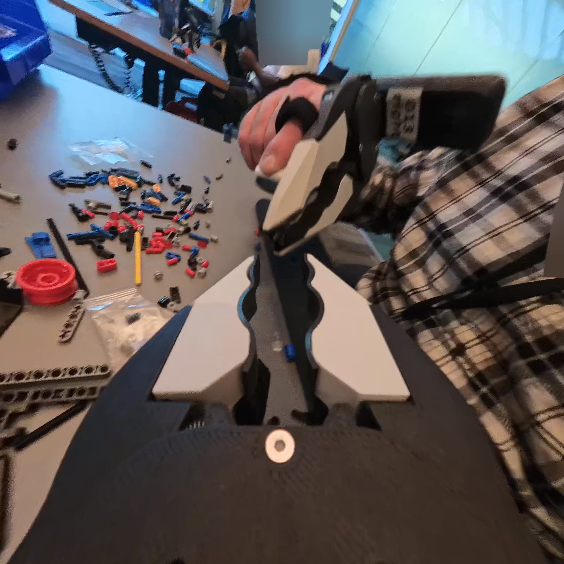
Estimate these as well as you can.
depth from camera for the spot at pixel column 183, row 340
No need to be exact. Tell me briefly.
Looking through the camera, the spot at pixel column 183, row 340 is about 8cm away.
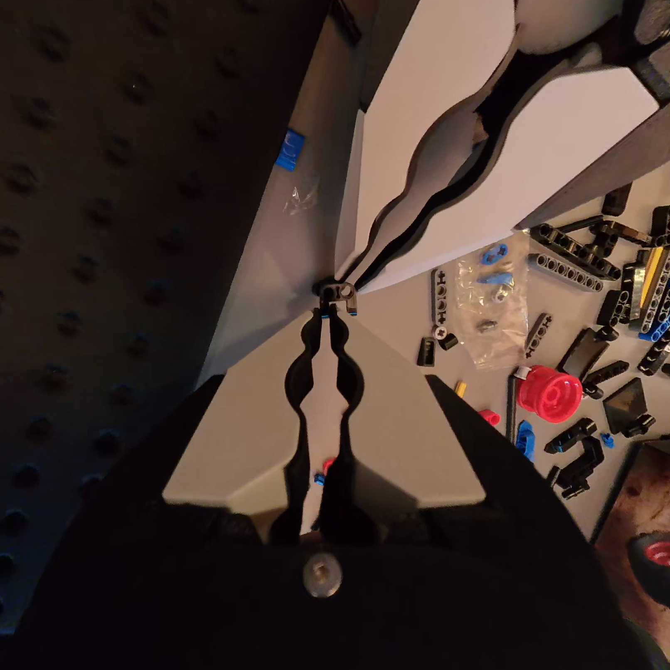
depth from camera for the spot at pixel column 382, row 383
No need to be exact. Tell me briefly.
Looking through the camera, the spot at pixel column 382, row 383 is about 9cm away.
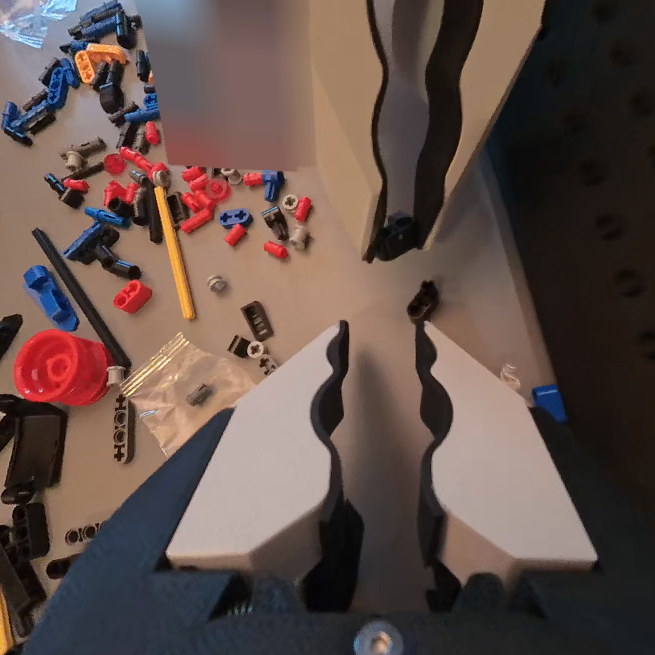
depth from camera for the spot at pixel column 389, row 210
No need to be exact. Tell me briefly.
Looking through the camera, the spot at pixel column 389, row 210 is about 18cm away.
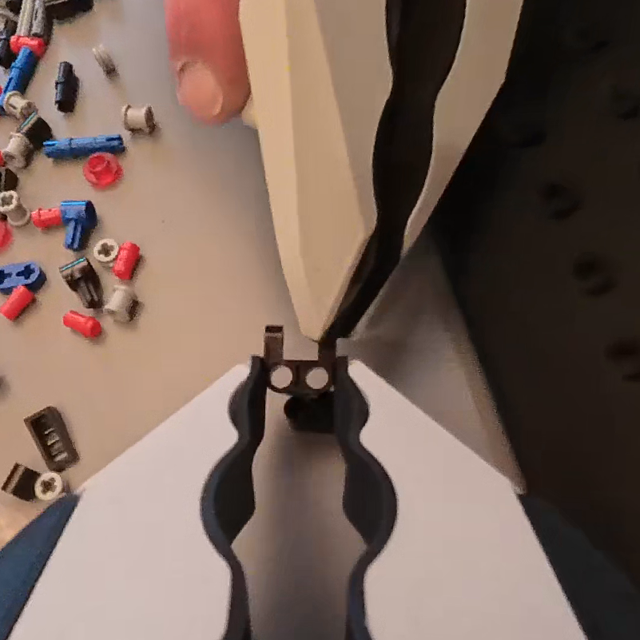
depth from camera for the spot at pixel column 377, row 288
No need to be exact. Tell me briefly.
Looking through the camera, the spot at pixel column 377, row 288 is about 14cm away.
